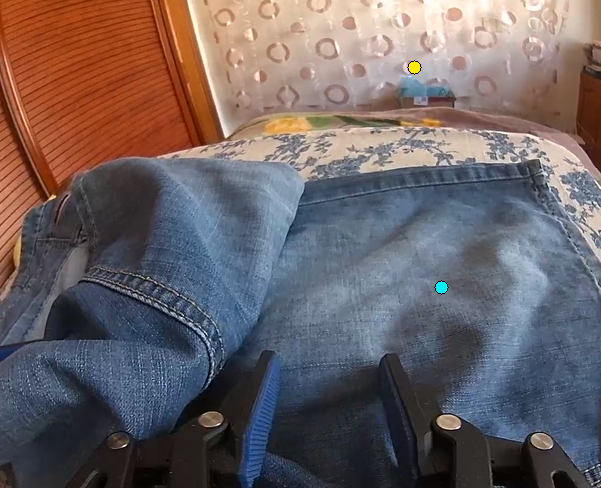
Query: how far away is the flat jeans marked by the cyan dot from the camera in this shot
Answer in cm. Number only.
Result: 14.2
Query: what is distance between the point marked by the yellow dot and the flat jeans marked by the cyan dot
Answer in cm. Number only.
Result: 194.2
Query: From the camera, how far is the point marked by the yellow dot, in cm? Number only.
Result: 162.3
